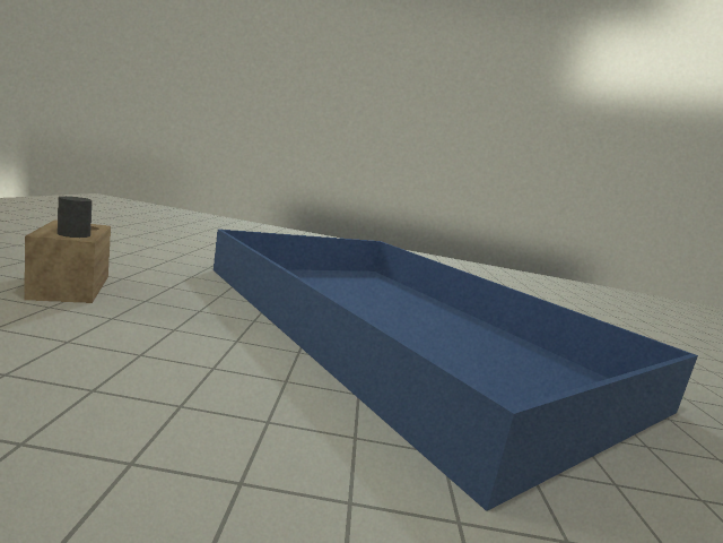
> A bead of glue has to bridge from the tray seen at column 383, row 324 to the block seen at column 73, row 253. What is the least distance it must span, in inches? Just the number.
3.7
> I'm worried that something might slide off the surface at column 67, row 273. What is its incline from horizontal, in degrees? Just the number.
90
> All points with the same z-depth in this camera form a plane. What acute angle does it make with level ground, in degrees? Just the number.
78
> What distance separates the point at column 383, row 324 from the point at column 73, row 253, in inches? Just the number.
9.0
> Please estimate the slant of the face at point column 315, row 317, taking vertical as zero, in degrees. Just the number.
0
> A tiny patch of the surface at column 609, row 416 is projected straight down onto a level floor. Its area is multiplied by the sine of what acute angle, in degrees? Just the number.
0
